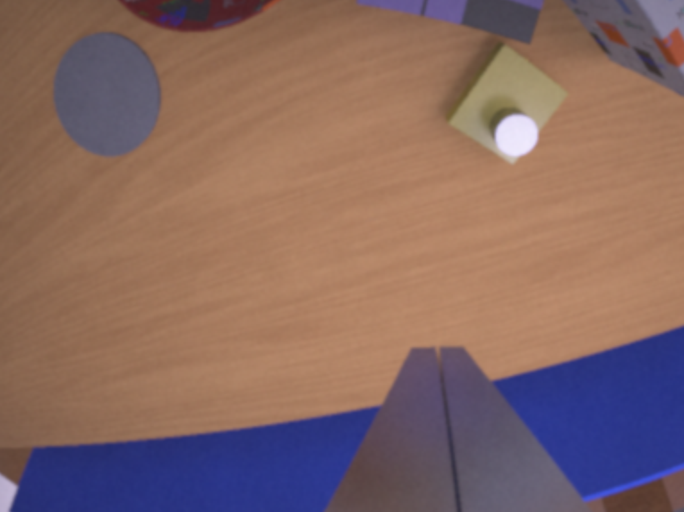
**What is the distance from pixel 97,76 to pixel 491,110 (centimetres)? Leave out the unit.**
25.8

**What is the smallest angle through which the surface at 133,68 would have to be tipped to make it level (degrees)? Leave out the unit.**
0

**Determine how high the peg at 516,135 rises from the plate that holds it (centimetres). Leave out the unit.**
1.7

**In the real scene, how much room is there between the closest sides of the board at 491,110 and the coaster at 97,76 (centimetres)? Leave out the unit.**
18.6

